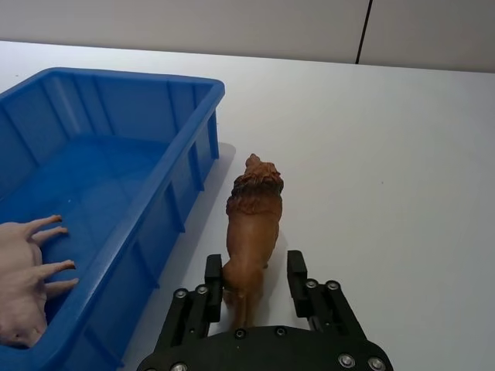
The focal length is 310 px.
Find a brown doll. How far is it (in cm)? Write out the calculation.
Pixel: (253, 212)
Endpoints: (227, 239), (276, 242)
Size in pixels = √((276 − 227)² + (242 − 239)²) = 49 px
Real size ≈ 2.8 cm
Distance from the camera = focal length × real size ÷ size in pixels = 310 × 2.8 ÷ 49 = 17.7 cm
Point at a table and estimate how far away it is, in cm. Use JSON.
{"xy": [387, 154], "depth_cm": 30.9}
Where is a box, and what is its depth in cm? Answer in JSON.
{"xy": [117, 76], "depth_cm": 27.6}
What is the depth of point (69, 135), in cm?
31.7
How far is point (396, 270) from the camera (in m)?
0.21
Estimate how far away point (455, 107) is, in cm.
37.7
